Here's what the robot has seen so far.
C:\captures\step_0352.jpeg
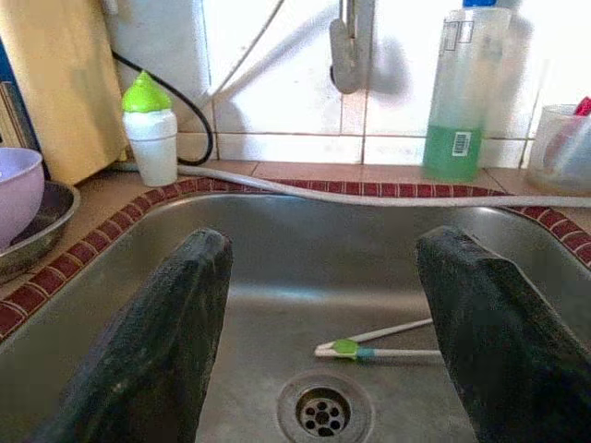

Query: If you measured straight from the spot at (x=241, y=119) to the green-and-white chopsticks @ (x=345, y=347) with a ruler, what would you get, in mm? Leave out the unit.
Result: 300
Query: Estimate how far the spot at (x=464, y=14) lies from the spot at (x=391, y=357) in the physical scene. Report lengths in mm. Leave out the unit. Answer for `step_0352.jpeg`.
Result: 353
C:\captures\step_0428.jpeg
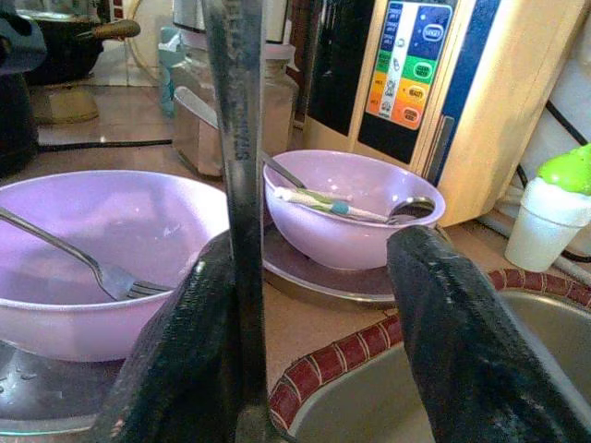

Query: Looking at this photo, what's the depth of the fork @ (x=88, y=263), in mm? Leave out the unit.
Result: 219
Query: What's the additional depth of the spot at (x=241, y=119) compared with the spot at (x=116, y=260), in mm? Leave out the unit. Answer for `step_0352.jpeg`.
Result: 142
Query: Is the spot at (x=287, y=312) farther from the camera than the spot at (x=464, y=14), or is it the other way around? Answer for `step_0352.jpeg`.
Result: spot at (x=287, y=312)
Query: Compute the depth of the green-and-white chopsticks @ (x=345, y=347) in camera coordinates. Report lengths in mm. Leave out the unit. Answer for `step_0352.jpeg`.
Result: 402
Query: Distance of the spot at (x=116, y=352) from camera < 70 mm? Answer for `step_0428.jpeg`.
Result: No.
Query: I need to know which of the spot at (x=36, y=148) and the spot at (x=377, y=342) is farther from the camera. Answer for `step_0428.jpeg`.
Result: spot at (x=36, y=148)
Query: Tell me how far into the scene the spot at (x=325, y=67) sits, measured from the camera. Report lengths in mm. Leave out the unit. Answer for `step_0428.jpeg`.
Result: 419
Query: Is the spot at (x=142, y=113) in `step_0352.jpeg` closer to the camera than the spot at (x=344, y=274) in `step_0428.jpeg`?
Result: No.
